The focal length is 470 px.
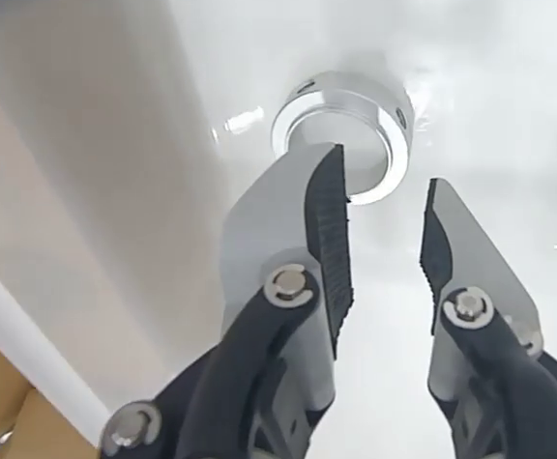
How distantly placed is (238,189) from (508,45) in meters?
0.122

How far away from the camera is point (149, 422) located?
0.081 m

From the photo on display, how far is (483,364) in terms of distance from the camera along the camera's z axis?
7.5 cm

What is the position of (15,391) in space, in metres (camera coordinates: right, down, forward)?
(-0.201, 0.125, 0.404)

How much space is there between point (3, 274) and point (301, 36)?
10.6 centimetres

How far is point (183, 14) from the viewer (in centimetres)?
15.6

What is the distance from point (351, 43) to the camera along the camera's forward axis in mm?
146

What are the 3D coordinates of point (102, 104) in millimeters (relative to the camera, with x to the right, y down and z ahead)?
(-51, -37, 144)

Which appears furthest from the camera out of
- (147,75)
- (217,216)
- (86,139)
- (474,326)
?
(217,216)

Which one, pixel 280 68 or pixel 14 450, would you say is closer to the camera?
pixel 280 68

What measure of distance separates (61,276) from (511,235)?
0.160m

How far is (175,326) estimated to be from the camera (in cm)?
19.1

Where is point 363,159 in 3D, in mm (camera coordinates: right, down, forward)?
(30, -25, 162)

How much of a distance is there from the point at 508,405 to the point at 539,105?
0.113 meters

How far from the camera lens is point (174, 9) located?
156mm

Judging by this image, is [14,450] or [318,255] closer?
[318,255]

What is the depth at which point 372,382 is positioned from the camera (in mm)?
290

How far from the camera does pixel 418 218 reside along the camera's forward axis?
0.189m

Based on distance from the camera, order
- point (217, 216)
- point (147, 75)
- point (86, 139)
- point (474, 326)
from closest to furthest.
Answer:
point (474, 326) → point (86, 139) → point (147, 75) → point (217, 216)

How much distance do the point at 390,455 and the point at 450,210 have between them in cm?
31.8

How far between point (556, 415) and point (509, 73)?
0.112m

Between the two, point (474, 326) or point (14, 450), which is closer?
point (474, 326)

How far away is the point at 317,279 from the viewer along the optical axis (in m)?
0.092
